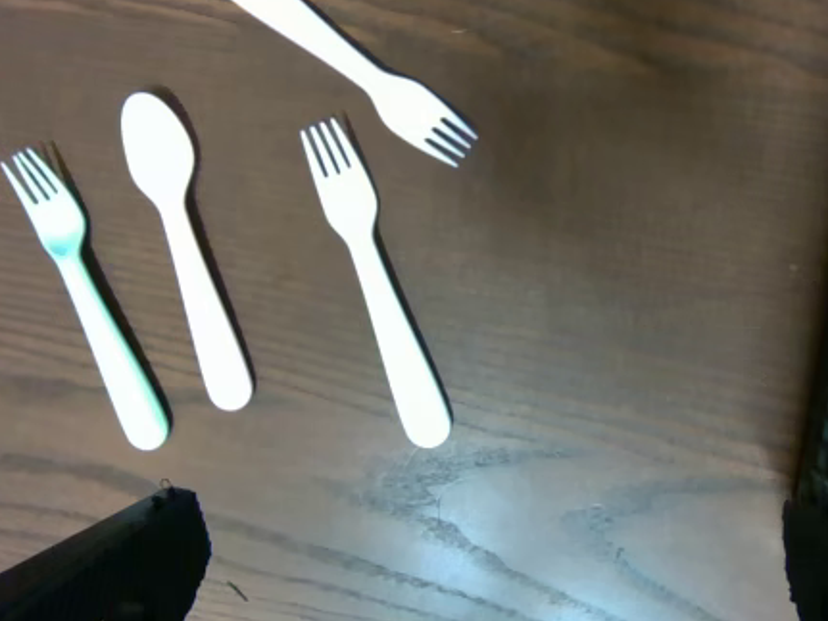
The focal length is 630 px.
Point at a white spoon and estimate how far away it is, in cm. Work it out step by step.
Pixel: (160, 150)
Opposite edges: (145, 92), (223, 408)
Apparent size = √((223 − 145)² + (408 − 92)²) = 325 px
True size ≈ 16.3 cm
Depth = focal length × true size / apparent size = 630 × 16.3 / 325 = 31.6 cm
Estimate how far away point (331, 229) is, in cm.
30.7
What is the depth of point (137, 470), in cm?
31.5
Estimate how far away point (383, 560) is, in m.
0.304
